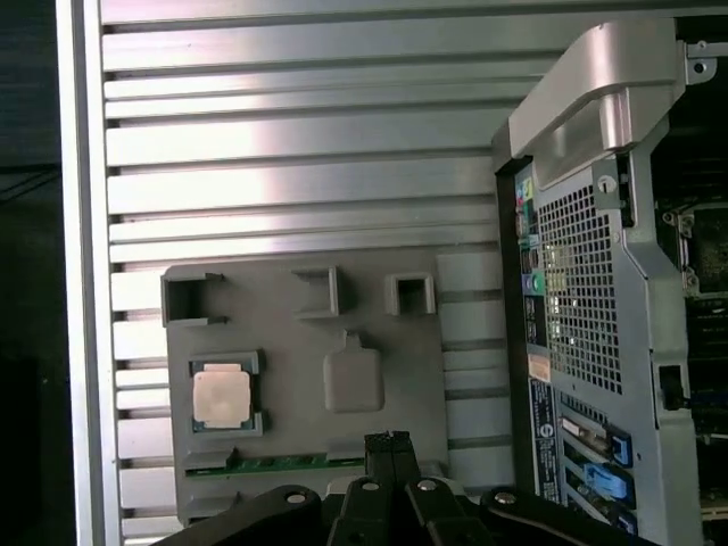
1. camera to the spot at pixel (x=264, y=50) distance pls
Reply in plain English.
The spot at pixel (x=264, y=50) sits about 0.374 meters away.
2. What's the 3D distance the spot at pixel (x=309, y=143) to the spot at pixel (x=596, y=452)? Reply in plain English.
The distance is about 0.299 meters.
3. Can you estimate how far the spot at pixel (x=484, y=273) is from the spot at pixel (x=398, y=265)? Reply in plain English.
Approximately 0.071 meters.
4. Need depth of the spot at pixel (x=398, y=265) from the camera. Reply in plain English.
0.364 meters, roughly.
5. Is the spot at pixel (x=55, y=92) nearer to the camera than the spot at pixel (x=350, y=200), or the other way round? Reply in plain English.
The spot at pixel (x=350, y=200) is in front.
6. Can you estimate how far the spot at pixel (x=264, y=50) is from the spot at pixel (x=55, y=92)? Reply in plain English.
It comes to 1.189 meters.
